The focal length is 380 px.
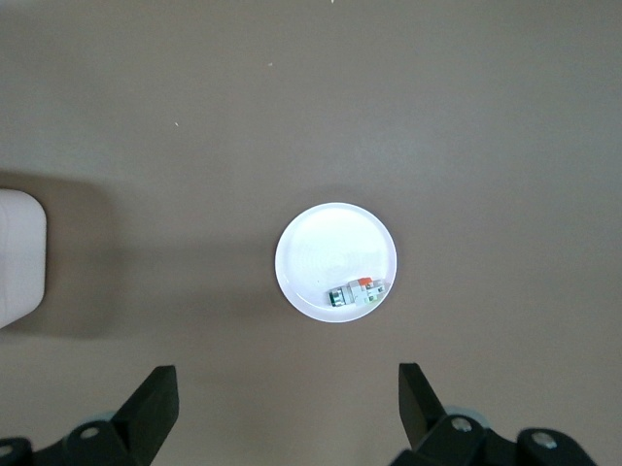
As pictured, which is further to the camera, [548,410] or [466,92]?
[548,410]

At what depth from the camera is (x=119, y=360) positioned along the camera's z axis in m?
0.608

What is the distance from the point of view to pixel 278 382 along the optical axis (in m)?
0.610

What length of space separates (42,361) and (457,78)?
0.794 meters

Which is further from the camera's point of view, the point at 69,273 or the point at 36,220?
the point at 69,273

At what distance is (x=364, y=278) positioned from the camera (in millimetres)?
582

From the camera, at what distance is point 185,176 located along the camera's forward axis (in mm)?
576

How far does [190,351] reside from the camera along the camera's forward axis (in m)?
0.605

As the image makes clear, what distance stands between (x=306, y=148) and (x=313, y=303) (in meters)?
0.239

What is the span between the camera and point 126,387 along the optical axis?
0.613 meters

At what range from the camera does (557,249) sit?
0.583m

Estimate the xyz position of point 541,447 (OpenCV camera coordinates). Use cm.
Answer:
(5.7, 5.3, 9.3)

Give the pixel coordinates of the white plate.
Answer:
[311, 248]

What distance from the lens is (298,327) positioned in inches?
23.61

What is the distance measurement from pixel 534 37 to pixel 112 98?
636 millimetres

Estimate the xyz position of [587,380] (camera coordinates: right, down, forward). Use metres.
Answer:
(0.445, 0.237, 0.605)

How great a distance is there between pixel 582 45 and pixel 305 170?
44.8 cm
